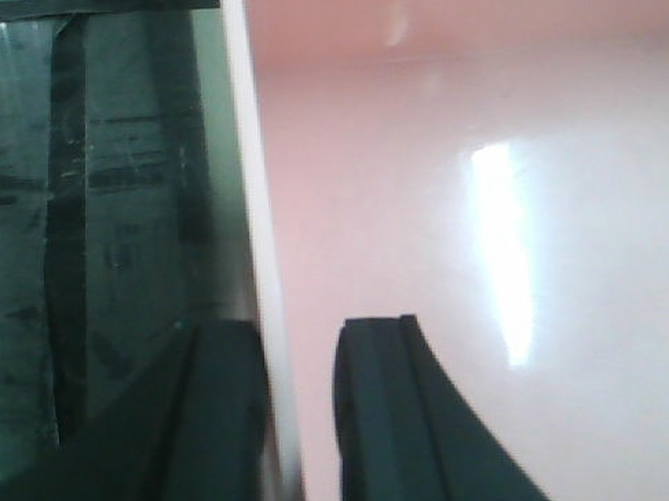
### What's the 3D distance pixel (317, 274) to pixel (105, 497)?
~151 millimeters

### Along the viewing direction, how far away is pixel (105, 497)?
~67 millimeters

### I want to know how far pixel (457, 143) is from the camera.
~234 millimeters

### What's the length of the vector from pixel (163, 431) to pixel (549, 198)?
~189 millimeters

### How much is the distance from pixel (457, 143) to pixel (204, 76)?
~170 millimeters

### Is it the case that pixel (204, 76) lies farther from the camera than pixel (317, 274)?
yes

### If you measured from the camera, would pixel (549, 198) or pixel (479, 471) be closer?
pixel (479, 471)

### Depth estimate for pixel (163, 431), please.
~79 millimeters

